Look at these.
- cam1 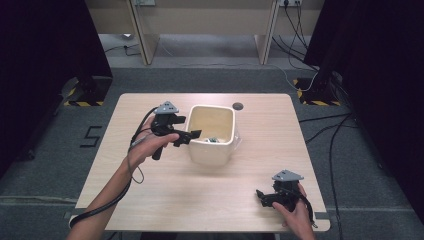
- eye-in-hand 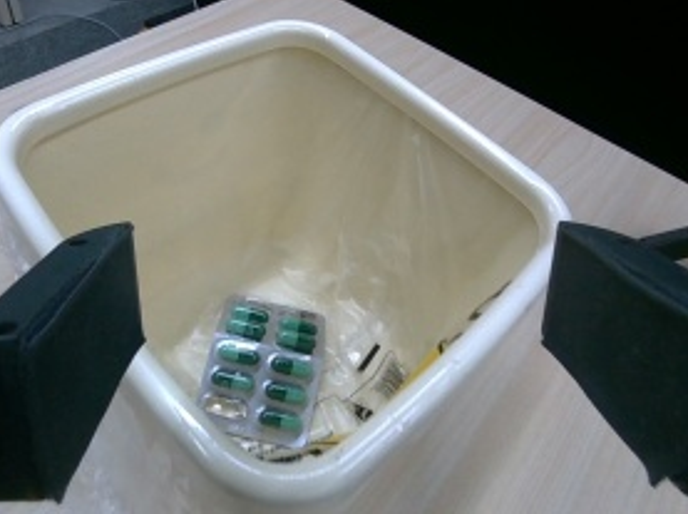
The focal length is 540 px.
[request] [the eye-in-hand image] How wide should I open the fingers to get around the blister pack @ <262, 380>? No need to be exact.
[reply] 6 cm
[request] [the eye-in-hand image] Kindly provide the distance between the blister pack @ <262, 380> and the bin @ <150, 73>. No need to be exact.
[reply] 16 cm
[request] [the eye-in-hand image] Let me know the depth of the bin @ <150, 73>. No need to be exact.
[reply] 21 cm
